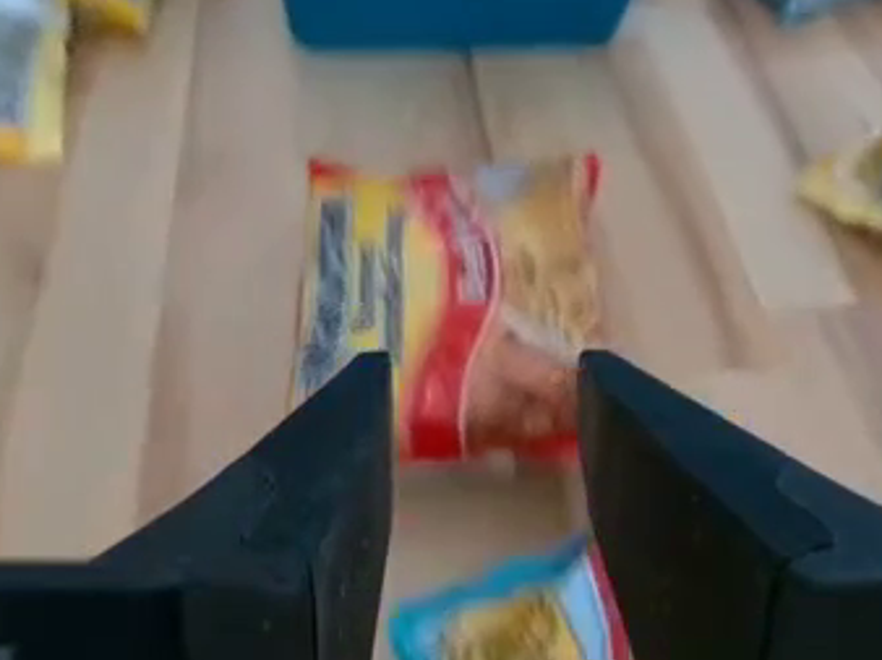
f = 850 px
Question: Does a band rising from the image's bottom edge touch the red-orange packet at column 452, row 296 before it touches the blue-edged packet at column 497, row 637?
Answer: no

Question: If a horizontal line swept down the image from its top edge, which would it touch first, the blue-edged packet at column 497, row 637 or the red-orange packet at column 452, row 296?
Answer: the red-orange packet

